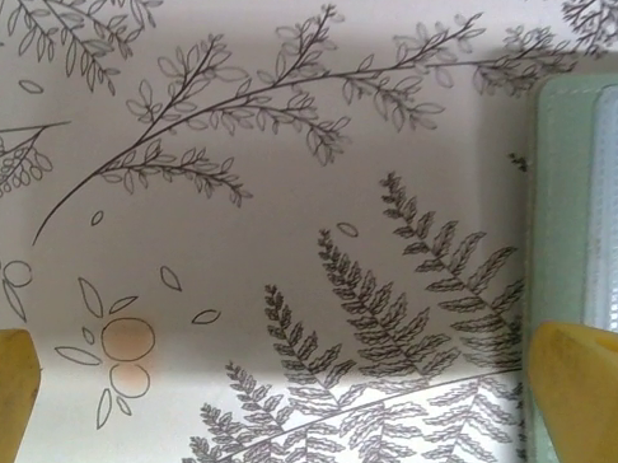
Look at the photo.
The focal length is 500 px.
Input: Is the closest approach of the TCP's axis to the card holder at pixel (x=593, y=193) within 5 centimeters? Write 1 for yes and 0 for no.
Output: 0
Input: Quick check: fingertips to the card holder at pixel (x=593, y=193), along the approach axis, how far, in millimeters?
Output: approx. 28 millimeters
